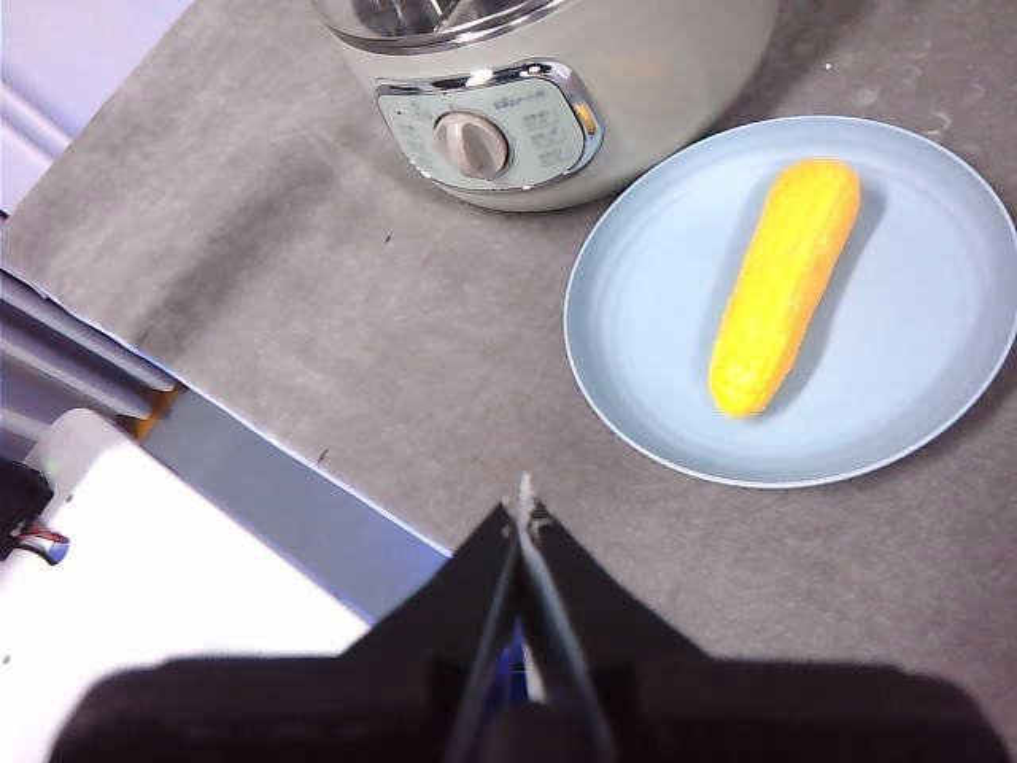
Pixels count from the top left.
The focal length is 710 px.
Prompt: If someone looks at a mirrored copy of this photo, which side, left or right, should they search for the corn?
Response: left

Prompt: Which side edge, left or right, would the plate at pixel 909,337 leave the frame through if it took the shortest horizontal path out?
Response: right

